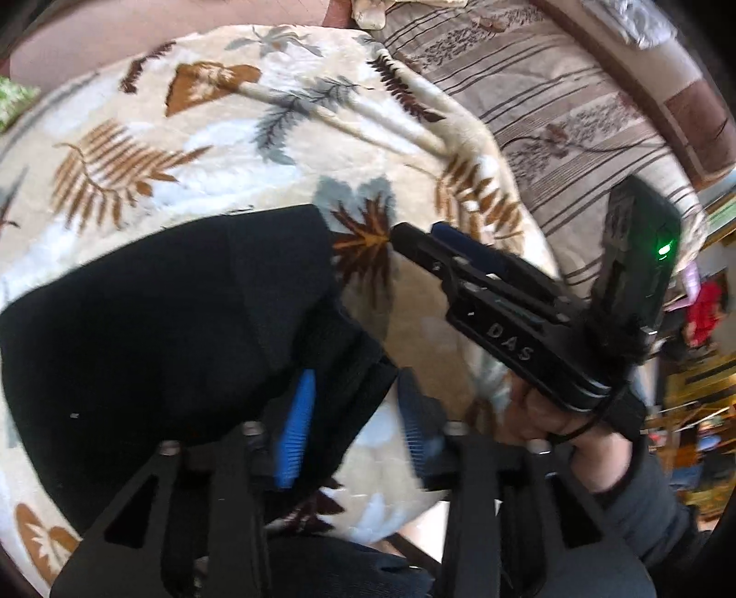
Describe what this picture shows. A folded black piece of cloth lies on a cream blanket with a leaf pattern, while a person's hand holds a black gripper beside it and another gripper's jaws show at the bottom.
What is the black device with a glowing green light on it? A hand-held gripper
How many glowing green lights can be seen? One
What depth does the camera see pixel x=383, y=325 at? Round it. About 20 cm
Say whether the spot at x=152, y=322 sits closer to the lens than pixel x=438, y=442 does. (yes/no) No
